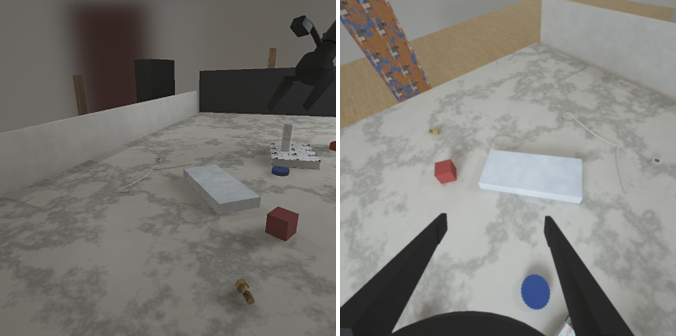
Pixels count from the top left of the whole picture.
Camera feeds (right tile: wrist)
Identify whether the cube located at (445,172) is left or right of the gripper in the image.
left
Is the TCP nearer the box located at (533,175) or the bolt?
box
Along the line the hand is pointing, how far ahead of the fingertips does the nut lie in centimetres? Just the number.
23.8
wrist view, fingers at the cap, up or down?
down
